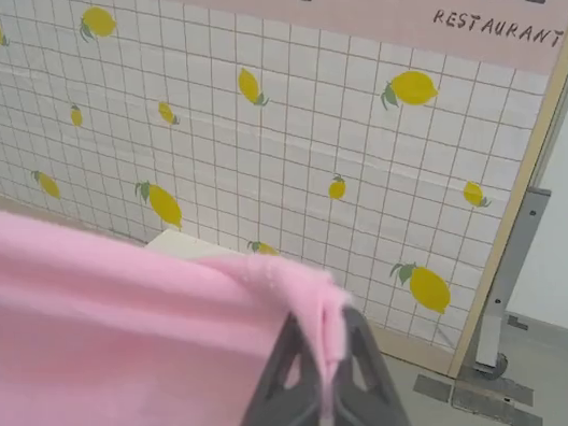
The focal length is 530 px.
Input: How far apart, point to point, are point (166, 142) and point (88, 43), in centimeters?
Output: About 23.0 cm.
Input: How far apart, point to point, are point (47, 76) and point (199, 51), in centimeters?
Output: About 39.2 cm.
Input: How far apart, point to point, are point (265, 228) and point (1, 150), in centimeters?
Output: About 71.7 cm.
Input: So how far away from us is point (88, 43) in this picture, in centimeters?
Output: About 106.6 cm.
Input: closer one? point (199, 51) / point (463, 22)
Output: Point (463, 22).
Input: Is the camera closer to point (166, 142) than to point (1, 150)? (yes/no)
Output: Yes.
